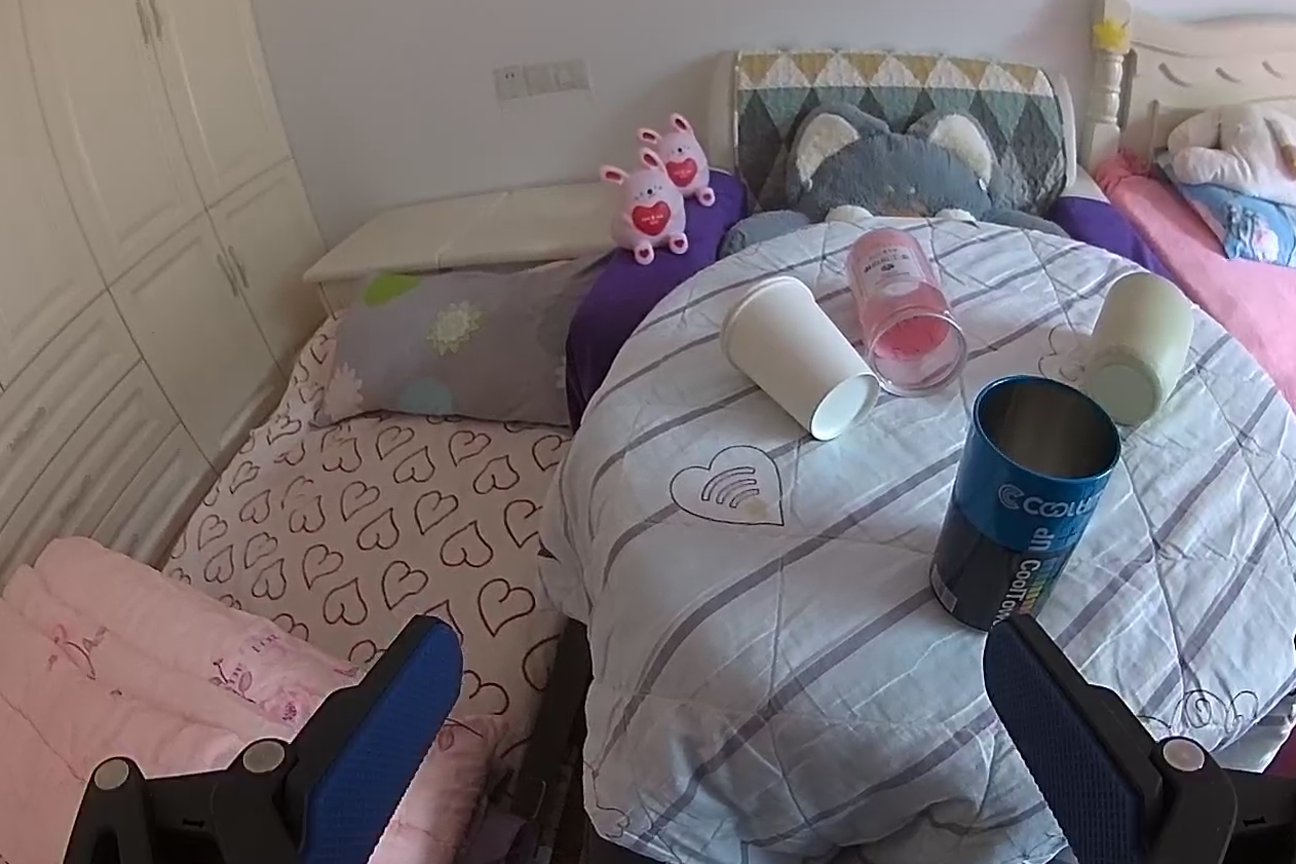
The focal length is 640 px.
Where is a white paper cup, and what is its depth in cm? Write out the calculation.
Pixel: (800, 357)
Edge pixels: (741, 298), (860, 413)
Apparent size = √((860 - 741)² + (413 - 298)²) = 165 px
True size ≈ 10.4 cm
Depth = focal length × true size / apparent size = 640 × 10.4 / 165 = 40.3 cm
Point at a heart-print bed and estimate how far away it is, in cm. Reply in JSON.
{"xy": [374, 514], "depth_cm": 97.2}
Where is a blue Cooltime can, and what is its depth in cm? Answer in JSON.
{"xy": [1026, 503], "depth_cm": 22.1}
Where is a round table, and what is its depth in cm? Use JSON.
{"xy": [836, 637], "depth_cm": 28.7}
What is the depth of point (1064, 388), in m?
0.247
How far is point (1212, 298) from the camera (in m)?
0.752
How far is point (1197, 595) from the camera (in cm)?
26.4
